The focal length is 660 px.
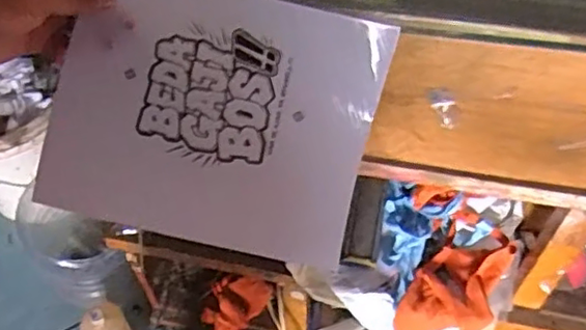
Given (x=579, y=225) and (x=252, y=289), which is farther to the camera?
(x=252, y=289)

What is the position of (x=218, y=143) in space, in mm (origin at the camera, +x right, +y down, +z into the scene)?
(-49, -14, 429)

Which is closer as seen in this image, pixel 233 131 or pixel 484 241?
pixel 233 131

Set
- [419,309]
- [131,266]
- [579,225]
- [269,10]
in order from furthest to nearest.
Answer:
[131,266]
[419,309]
[579,225]
[269,10]

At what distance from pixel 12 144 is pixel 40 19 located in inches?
38.94

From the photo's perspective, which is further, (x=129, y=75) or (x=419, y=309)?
(x=419, y=309)

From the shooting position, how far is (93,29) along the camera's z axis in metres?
0.411

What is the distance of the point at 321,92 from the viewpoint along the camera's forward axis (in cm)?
41.9

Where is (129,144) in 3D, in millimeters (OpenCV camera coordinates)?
(-104, -13, 414)

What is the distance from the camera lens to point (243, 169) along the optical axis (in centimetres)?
43.0

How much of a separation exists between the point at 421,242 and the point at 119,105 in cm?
69.2

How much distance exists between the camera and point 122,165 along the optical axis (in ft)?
1.351

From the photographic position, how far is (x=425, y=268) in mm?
1020

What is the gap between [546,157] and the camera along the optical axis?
0.683 metres

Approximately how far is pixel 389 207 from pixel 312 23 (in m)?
0.674

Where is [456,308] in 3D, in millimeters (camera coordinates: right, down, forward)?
(239, 209, 990)

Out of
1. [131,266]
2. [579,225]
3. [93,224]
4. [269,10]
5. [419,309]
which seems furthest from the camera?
[93,224]

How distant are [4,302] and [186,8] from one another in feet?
4.096

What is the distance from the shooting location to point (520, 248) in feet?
3.331

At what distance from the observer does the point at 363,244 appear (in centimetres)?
105.9

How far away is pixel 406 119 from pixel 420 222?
37.2 cm

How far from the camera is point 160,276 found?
137.3 cm

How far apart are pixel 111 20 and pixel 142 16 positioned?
2.0cm
